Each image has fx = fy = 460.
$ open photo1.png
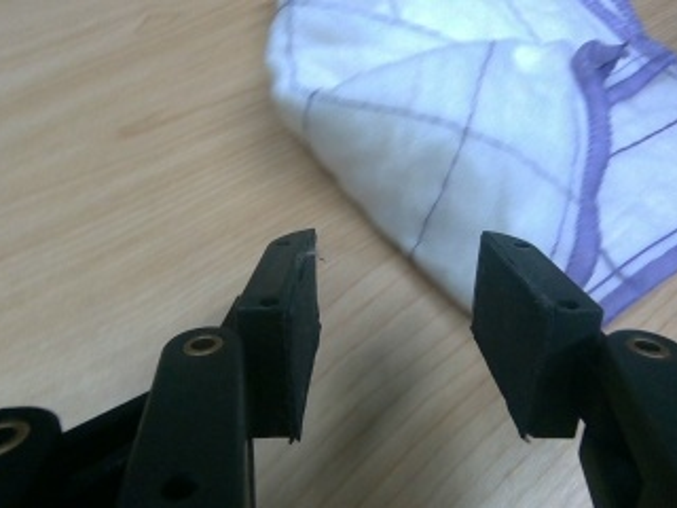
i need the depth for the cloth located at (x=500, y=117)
The distance from the camera to the cloth located at (x=500, y=117) is 0.130 m.
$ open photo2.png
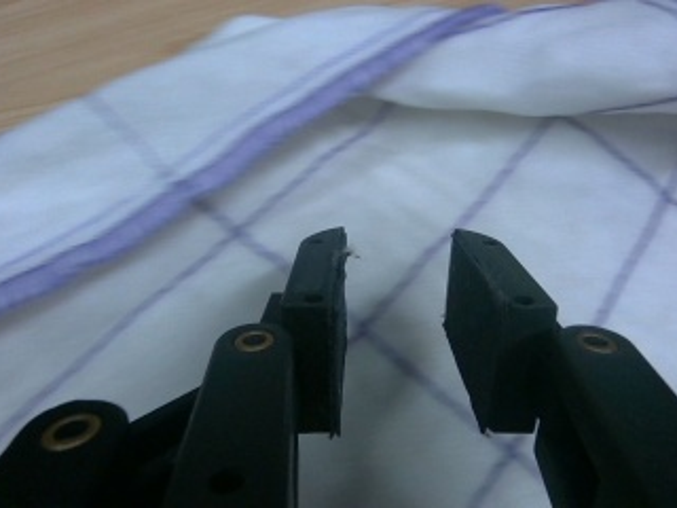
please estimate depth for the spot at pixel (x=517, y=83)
Measured from the camera, the spot at pixel (x=517, y=83) is 0.150 m away.
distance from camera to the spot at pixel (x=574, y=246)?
The z-distance from the camera to the spot at pixel (x=574, y=246) is 0.137 m.
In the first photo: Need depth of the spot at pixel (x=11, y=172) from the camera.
The spot at pixel (x=11, y=172) has a depth from the camera of 0.168 m.
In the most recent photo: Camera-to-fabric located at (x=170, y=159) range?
From where the picture was taken, the fabric located at (x=170, y=159) is about 0.147 m away.
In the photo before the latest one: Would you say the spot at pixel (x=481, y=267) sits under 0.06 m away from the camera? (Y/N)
N.
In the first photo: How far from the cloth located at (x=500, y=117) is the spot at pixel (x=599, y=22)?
Measured in 3D, the distance from the spot at pixel (x=599, y=22) to the cloth located at (x=500, y=117) is 0.114 m.
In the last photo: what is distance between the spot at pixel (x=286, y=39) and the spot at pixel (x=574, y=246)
In the real scene, the spot at pixel (x=286, y=39) and the spot at pixel (x=574, y=246) are separated by 0.120 m, point to point.
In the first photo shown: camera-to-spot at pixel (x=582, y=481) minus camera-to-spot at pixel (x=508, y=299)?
Compared with the spot at pixel (x=508, y=299), the spot at pixel (x=582, y=481) is farther from the lens by 0.031 m.
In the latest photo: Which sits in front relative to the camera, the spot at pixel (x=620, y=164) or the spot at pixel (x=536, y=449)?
Of the spot at pixel (x=620, y=164) and the spot at pixel (x=536, y=449), the camera is closer to the spot at pixel (x=536, y=449).
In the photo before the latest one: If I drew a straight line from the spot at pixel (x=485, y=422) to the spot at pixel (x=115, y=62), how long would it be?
The spot at pixel (x=115, y=62) lies at a distance from the spot at pixel (x=485, y=422) of about 0.199 m.
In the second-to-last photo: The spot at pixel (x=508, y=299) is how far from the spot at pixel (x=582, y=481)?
Between the spot at pixel (x=582, y=481) and the spot at pixel (x=508, y=299), the distance is 0.066 m.
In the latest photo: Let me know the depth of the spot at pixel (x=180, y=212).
The spot at pixel (x=180, y=212) has a depth from the camera of 0.137 m.
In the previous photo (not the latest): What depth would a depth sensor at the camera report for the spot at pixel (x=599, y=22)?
The spot at pixel (x=599, y=22) appears at a camera distance of 0.197 m.
